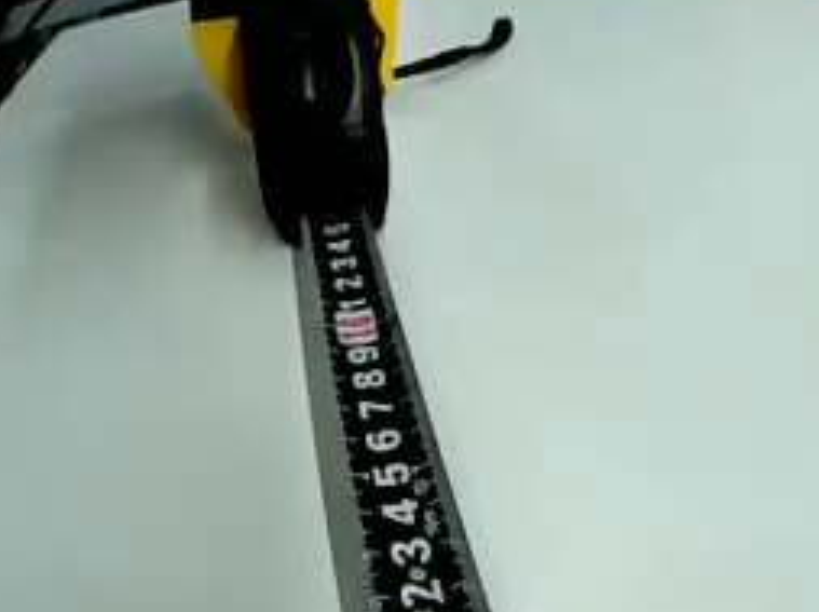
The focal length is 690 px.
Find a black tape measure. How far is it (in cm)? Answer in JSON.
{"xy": [399, 542], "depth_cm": 13.4}
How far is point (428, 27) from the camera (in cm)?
39.9
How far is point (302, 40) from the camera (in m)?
0.212
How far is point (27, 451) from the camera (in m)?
0.162
